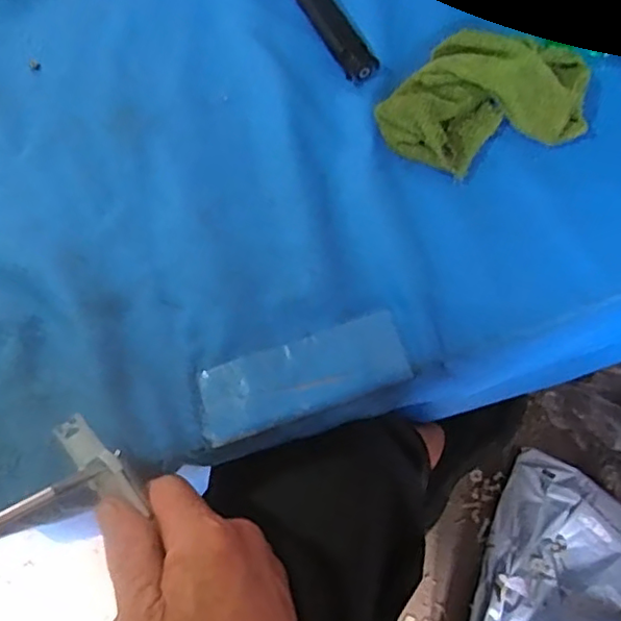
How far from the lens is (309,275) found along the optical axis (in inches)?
14.25

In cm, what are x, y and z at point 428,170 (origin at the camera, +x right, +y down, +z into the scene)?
(7.1, -8.4, 38.2)

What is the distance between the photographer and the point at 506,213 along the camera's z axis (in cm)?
37.2

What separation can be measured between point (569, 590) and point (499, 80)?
73.6 cm

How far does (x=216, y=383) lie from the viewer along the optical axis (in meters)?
0.346

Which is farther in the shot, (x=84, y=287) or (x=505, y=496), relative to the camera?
(x=505, y=496)

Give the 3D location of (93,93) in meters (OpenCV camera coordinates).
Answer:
(-0.144, -0.144, 0.420)

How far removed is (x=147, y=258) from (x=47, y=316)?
0.065 metres

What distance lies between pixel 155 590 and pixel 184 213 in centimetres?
20.9

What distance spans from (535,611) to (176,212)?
754 mm

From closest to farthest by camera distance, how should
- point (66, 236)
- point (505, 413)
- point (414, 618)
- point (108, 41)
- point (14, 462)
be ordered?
point (14, 462) → point (66, 236) → point (108, 41) → point (505, 413) → point (414, 618)

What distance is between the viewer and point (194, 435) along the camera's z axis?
0.336 metres

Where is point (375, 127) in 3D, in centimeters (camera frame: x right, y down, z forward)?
(4.0, -11.4, 39.5)

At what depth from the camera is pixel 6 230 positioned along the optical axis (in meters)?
0.383

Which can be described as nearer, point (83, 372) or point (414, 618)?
point (83, 372)

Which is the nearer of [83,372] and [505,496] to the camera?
[83,372]

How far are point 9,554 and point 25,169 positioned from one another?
0.726m

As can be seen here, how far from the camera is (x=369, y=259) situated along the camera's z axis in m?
0.362

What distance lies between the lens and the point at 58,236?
1.253ft

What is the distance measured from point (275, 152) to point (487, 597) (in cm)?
71.7

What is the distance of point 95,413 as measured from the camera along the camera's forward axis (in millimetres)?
340

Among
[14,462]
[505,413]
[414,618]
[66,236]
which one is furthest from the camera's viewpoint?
[414,618]

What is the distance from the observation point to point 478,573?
87.0 cm
